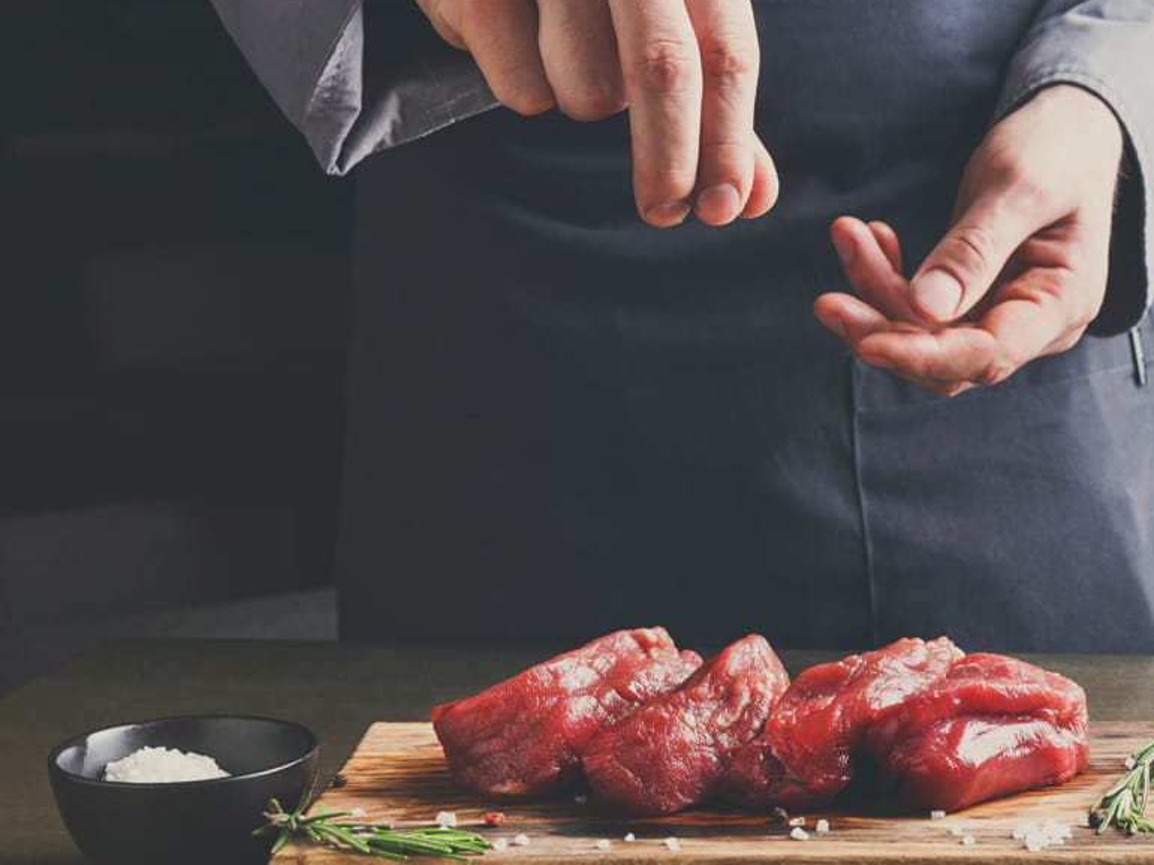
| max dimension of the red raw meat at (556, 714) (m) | 0.101 |
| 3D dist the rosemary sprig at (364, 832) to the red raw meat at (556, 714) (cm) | 8.4 |
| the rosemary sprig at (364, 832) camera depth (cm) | 89.6 |
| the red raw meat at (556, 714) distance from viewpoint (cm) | 93.6 |
